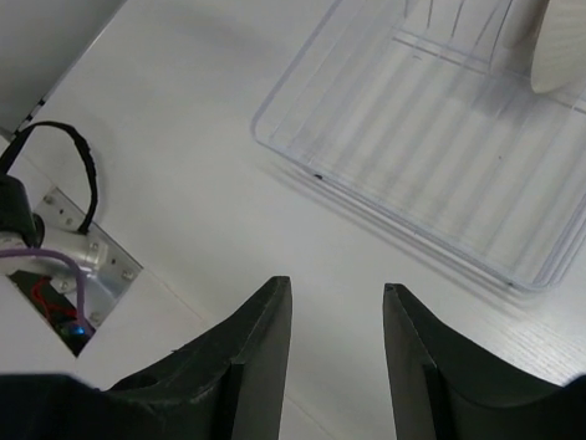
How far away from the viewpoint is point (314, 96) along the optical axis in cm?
58.8

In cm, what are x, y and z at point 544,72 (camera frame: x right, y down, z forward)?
(20.4, -12.1, 37.9)

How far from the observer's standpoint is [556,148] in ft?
1.519

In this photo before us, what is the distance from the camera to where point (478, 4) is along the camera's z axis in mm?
543

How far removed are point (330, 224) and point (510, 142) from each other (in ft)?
0.678

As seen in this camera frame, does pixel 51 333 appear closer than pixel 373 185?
No

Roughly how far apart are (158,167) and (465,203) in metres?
0.383

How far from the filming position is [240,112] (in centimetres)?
62.1

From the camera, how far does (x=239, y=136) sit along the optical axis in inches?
24.02

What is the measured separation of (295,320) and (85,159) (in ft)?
1.173

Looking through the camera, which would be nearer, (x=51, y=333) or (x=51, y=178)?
(x=51, y=333)

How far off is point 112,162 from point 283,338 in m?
0.600

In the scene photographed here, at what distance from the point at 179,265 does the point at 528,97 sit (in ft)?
1.406

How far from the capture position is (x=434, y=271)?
47.3 centimetres

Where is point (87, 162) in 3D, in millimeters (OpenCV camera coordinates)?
(-263, -75, 658)

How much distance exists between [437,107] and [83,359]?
1.630 ft

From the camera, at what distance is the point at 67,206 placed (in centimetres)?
67.5

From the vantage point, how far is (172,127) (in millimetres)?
654

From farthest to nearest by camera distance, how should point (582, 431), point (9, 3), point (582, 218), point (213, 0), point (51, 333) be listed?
point (9, 3), point (213, 0), point (51, 333), point (582, 218), point (582, 431)

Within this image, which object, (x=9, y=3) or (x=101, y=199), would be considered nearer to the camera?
(x=101, y=199)

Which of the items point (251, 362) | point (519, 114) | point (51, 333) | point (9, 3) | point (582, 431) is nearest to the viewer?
point (582, 431)

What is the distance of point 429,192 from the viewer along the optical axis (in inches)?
19.63

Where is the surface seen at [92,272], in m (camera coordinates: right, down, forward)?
(-0.244, 0.065, 0.623)
